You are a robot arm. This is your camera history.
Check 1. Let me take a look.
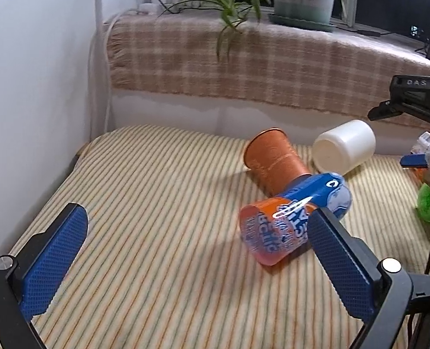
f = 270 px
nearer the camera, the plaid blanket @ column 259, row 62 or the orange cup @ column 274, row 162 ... the orange cup
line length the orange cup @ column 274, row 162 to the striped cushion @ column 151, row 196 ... 15.9 cm
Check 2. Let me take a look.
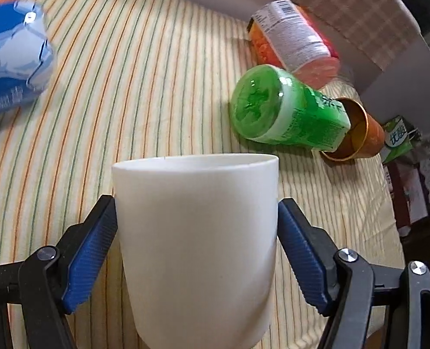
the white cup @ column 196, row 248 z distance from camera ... 8.6 cm
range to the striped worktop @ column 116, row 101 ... 17.8 cm
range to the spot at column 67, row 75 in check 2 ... 16.1 cm
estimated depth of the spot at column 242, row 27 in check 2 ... 31.0 cm
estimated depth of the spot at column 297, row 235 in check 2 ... 9.6 cm
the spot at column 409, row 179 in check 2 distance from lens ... 75.1 cm
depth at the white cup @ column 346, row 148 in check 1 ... 33.9 cm
